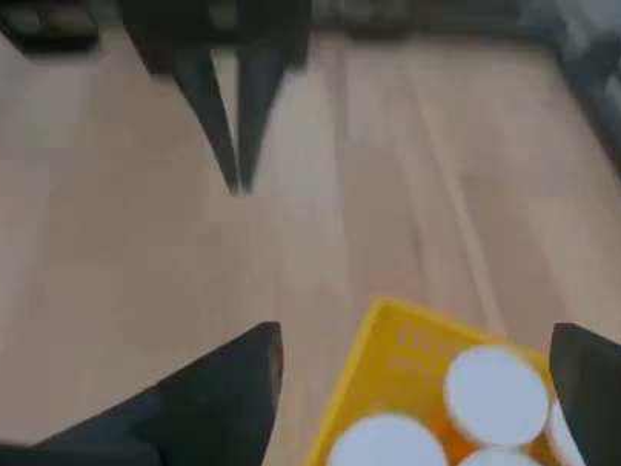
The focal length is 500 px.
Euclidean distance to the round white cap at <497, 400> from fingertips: 4.6 in.
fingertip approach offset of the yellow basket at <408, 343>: 5.1 in.
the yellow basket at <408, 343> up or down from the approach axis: Down.
